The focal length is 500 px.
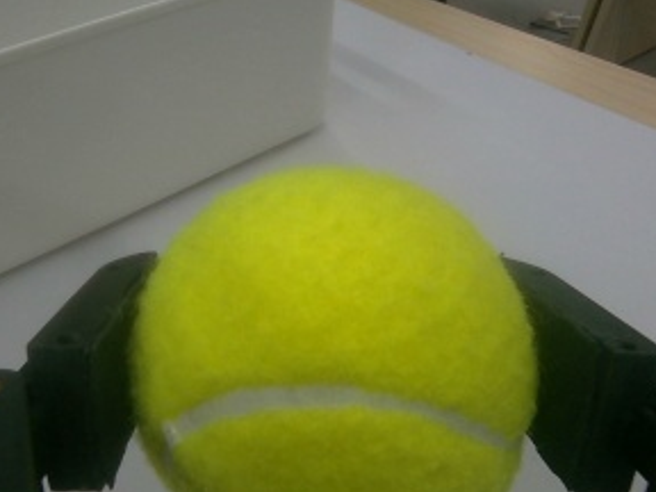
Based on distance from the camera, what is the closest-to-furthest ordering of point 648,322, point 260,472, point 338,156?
point 260,472 → point 648,322 → point 338,156

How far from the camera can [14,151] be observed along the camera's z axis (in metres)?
0.179

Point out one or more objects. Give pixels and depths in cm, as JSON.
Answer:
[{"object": "ball", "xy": [333, 354], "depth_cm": 6.4}]

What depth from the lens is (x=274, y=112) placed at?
0.842ft

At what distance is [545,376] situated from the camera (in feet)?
0.276

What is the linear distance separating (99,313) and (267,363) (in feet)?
0.091

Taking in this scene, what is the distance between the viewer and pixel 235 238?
7.1 centimetres

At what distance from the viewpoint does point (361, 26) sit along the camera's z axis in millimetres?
399

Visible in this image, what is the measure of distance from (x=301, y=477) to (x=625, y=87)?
0.403m

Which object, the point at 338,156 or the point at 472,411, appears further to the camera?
the point at 338,156

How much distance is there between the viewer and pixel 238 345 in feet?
0.214

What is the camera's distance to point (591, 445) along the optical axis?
0.243ft

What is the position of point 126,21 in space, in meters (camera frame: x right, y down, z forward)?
(-0.076, -0.085, 0.180)

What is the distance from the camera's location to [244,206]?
0.074 meters

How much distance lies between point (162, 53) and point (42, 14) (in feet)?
0.305

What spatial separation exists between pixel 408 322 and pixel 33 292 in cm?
19.9

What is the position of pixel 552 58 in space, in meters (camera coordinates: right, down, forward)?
(0.173, -0.147, 0.408)

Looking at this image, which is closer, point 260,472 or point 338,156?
point 260,472
